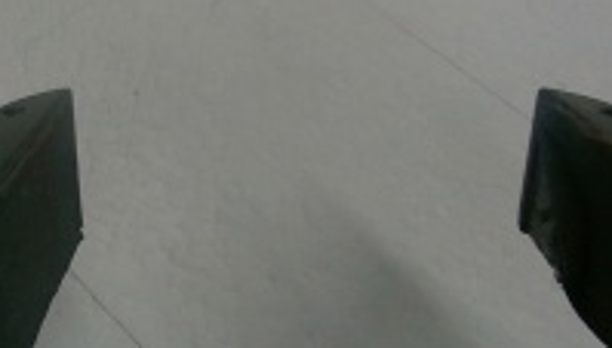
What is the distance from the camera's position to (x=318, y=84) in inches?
5.88

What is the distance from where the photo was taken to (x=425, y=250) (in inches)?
5.37

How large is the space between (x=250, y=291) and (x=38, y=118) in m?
0.057

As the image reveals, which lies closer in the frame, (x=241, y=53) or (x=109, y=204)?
(x=109, y=204)

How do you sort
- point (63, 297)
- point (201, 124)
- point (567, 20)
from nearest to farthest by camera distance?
point (63, 297) < point (201, 124) < point (567, 20)

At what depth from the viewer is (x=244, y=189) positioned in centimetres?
13.5

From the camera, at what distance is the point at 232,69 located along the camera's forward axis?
147 mm

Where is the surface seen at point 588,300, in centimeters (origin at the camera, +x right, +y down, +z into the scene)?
(3.6, 1.6, 9.1)

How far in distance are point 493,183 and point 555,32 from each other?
4.9cm

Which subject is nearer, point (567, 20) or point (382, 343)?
point (382, 343)

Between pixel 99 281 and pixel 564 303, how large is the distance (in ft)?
0.289

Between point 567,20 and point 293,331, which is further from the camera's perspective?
point 567,20

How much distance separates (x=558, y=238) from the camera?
0.096 metres

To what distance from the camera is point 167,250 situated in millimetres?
126

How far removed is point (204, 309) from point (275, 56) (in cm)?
5.9

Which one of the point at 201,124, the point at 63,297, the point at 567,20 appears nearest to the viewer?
the point at 63,297

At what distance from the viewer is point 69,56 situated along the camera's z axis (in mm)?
141

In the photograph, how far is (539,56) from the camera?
0.164 metres

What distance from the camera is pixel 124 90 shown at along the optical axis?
0.457ft

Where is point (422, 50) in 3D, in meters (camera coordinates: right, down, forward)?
(0.027, -0.029, 0.159)

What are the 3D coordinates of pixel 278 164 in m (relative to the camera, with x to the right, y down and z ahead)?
(-0.006, -0.002, 0.139)
